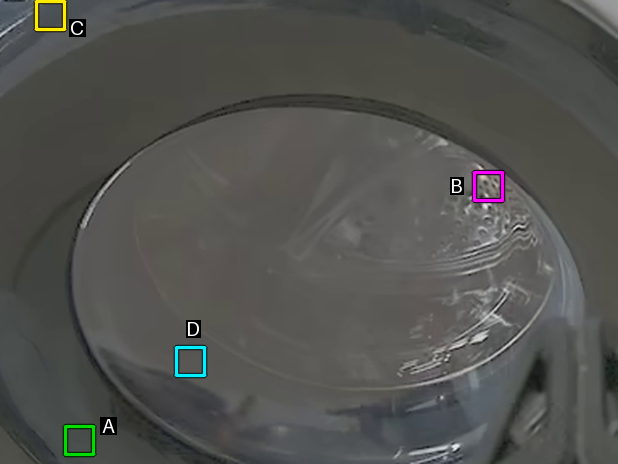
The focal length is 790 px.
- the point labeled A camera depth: 0.564 m
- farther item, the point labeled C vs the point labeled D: the point labeled D
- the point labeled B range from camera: 0.460 m
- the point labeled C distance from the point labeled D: 0.268 m
